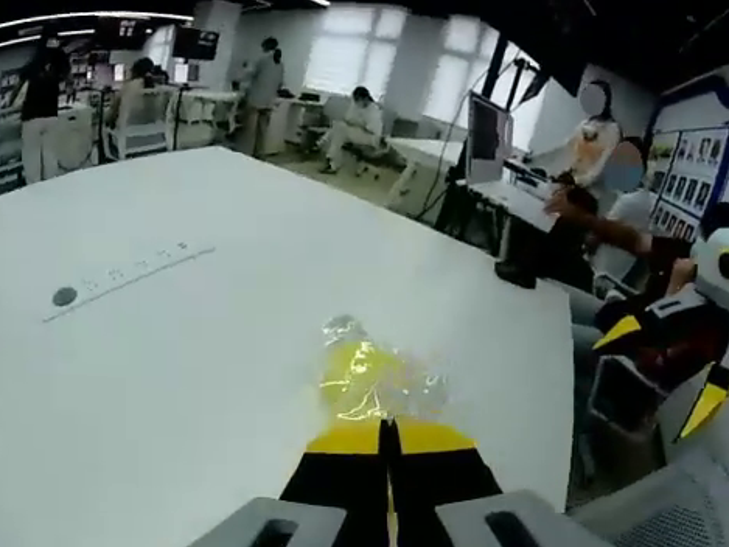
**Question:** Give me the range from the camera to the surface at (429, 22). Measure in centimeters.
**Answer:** It's about 392.3 cm away.

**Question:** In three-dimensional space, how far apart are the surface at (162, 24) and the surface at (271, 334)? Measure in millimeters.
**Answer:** It comes to 7680 mm.

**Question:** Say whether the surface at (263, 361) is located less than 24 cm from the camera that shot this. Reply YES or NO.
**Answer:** NO

